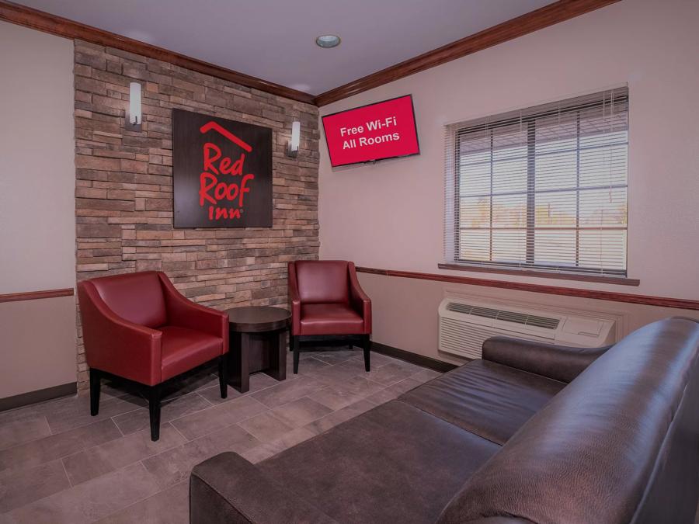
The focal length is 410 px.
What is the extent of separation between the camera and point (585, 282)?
2795 mm

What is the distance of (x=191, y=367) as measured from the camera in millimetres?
2744

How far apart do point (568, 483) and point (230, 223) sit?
376 cm

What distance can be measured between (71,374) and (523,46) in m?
4.27

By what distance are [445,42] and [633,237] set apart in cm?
211

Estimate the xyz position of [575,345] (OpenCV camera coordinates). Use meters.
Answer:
(1.52, 0.56, 2.73)

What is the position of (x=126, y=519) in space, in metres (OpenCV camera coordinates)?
(-1.00, 1.16, 1.83)

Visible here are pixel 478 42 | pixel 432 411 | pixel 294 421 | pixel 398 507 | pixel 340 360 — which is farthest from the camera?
pixel 340 360

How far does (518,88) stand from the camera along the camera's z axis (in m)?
3.10

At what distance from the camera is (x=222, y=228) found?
12.9ft

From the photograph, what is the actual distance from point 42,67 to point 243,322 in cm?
236

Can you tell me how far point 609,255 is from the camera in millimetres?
2740

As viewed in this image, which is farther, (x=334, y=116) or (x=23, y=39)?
(x=334, y=116)

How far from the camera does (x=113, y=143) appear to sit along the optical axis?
3248 millimetres

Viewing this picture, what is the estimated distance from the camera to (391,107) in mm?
3820

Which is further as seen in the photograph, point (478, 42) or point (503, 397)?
point (478, 42)

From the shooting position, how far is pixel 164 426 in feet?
8.76

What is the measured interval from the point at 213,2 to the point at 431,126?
78.1 inches

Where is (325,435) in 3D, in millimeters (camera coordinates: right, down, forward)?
(-94, 667, 1556)

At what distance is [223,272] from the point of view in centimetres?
398

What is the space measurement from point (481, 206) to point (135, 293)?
112 inches

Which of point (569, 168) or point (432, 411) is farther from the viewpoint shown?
point (569, 168)

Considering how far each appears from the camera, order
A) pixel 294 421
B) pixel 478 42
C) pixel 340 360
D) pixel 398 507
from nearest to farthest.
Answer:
1. pixel 398 507
2. pixel 294 421
3. pixel 478 42
4. pixel 340 360
